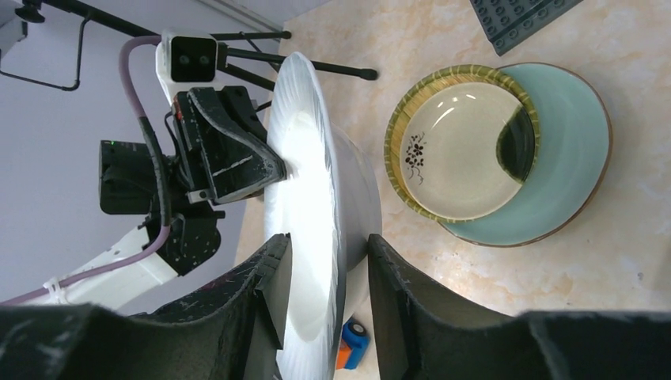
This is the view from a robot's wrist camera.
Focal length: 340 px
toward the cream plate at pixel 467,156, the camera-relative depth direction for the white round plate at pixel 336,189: farther
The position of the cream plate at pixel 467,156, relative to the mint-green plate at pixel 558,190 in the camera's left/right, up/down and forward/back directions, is 5.9 cm left, 3.9 cm up and 7.1 cm forward.
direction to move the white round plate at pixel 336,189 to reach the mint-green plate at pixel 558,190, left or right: right
